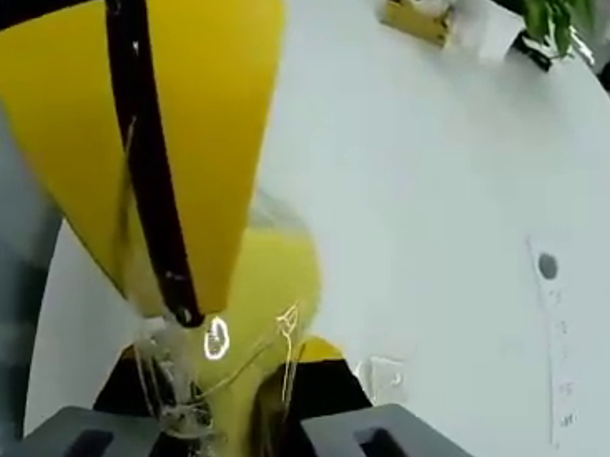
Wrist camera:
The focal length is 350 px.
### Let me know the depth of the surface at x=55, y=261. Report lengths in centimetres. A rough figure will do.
Approximately 30 centimetres

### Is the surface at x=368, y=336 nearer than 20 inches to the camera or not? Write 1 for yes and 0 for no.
1

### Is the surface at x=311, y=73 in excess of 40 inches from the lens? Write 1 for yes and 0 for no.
0

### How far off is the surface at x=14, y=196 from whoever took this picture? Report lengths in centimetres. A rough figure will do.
Approximately 28 centimetres

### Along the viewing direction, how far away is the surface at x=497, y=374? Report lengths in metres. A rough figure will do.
Approximately 0.32 metres

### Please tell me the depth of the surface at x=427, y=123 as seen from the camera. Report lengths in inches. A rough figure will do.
Approximately 18 inches

